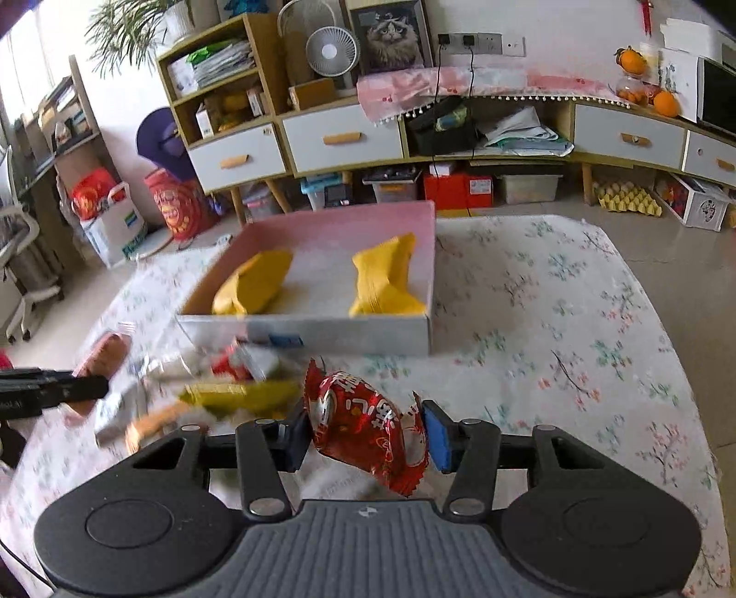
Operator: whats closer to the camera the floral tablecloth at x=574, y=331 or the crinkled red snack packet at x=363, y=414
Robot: The crinkled red snack packet, by the look of it.
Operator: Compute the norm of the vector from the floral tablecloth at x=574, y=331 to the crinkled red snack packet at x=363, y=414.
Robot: Somewhere around 23 cm.
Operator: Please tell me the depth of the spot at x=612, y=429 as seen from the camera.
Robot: Approximately 19 cm.
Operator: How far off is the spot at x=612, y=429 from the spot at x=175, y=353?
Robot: Somewhere around 40 cm.
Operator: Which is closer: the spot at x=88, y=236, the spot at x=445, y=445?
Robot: The spot at x=445, y=445 sits closer.
